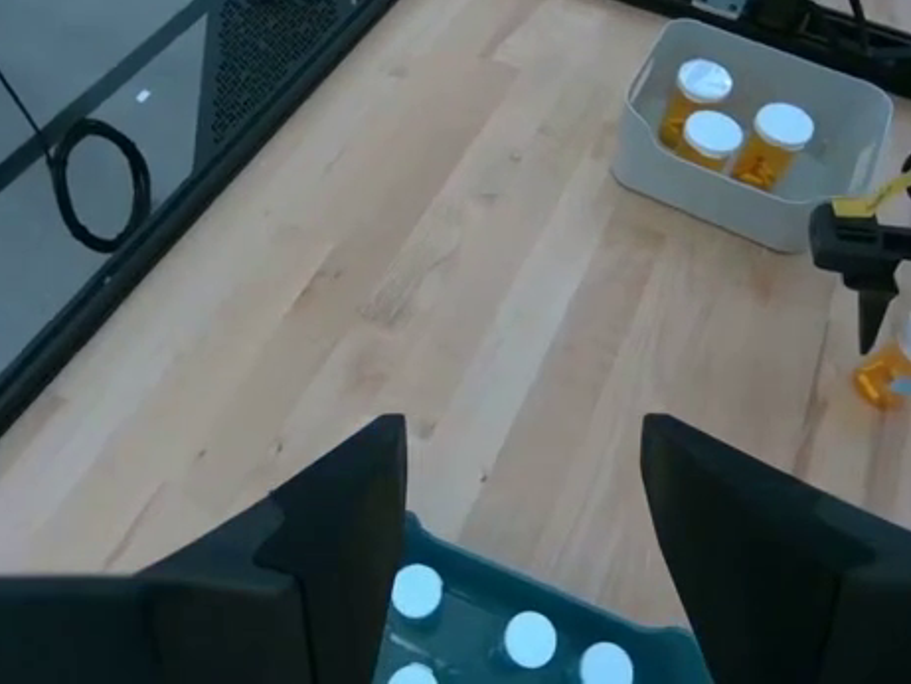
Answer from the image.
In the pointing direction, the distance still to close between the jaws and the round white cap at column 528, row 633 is 0.156 m.
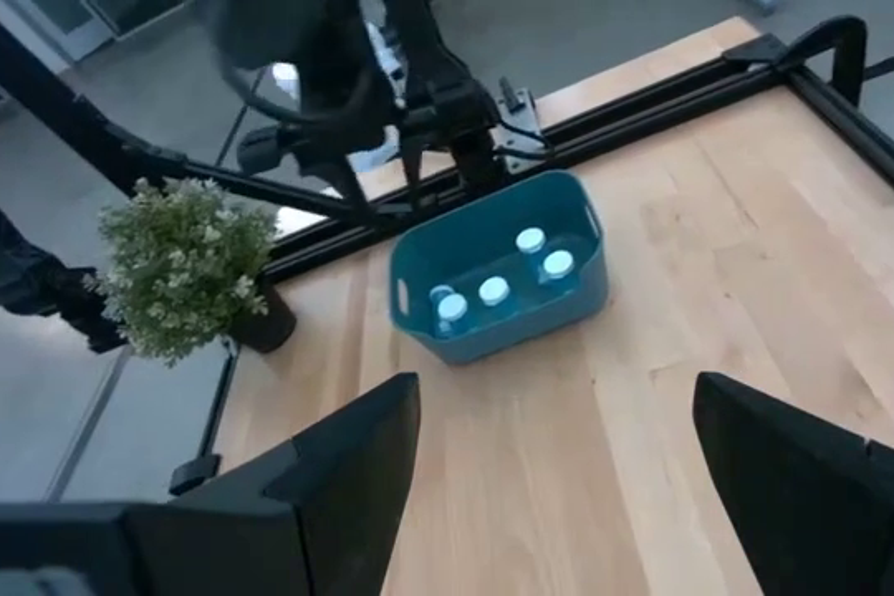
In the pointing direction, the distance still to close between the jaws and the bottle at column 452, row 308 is 0.355 m.
